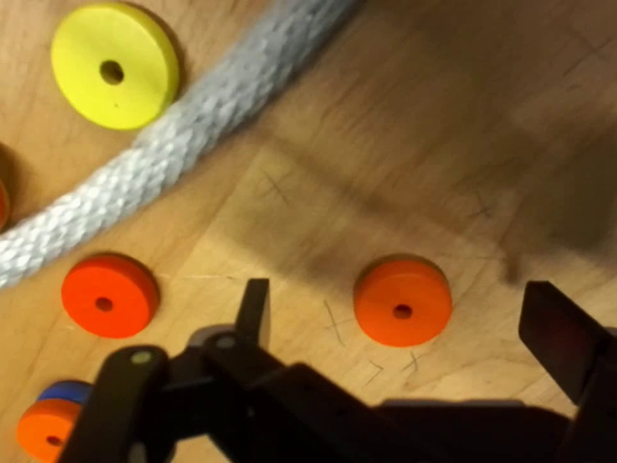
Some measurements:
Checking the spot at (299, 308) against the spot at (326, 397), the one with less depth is the spot at (326, 397).
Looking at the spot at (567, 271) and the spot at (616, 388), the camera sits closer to the spot at (616, 388).
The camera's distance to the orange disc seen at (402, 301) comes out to 0.176 m.
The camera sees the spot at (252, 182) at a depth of 0.168 m.
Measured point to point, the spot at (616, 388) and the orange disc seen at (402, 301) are 0.089 m apart.
